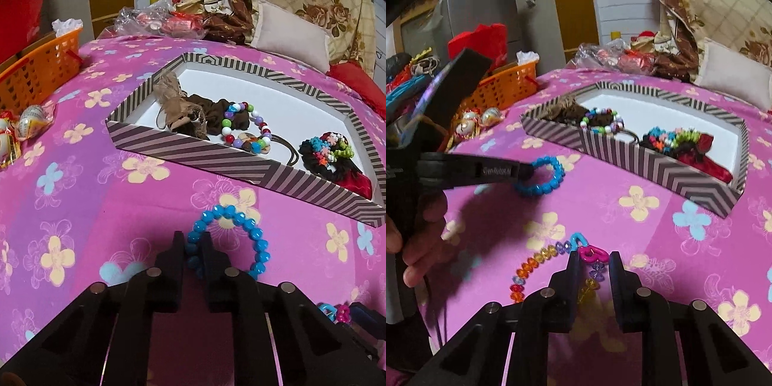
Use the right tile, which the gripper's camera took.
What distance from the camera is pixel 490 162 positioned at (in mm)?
109

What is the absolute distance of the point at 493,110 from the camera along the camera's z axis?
1.248ft

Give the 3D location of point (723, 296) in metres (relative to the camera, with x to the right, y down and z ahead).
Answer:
(0.108, 0.075, 0.087)

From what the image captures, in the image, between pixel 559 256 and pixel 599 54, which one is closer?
pixel 559 256

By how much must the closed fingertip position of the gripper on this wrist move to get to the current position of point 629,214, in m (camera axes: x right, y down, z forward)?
(0.035, -0.030, 0.032)

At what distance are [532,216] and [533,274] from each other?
6.0 centimetres

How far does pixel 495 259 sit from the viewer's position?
0.481ft

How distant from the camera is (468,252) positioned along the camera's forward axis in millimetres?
156

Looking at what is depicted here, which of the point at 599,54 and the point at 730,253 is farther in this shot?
the point at 599,54

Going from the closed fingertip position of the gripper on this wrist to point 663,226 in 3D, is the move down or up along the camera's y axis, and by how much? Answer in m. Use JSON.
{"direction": "up", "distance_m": 0.021}

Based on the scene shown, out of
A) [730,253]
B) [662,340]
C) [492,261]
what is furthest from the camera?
[492,261]

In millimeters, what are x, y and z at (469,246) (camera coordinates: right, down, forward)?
(-116, 53, 161)

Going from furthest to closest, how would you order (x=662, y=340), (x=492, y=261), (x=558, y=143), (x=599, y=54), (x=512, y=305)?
(x=599, y=54) > (x=558, y=143) > (x=492, y=261) > (x=512, y=305) > (x=662, y=340)

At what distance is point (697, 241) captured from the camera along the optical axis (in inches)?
4.93

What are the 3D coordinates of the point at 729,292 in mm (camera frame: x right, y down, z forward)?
(114, 73, 88)

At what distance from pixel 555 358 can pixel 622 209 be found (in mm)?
136

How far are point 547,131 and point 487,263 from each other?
193mm

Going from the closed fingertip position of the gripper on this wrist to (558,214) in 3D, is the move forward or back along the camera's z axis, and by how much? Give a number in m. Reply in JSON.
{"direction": "forward", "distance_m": 0.046}

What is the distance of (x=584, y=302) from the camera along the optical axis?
111 millimetres

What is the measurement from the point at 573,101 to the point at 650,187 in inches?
9.03

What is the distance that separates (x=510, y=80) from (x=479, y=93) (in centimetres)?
11.3

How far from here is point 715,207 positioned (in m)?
0.134

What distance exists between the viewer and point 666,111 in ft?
0.976

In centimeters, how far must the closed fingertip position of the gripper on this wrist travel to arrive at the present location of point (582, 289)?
2.2

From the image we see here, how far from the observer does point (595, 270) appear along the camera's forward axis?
0.127 m

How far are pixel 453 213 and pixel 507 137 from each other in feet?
0.605

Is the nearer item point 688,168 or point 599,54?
point 688,168
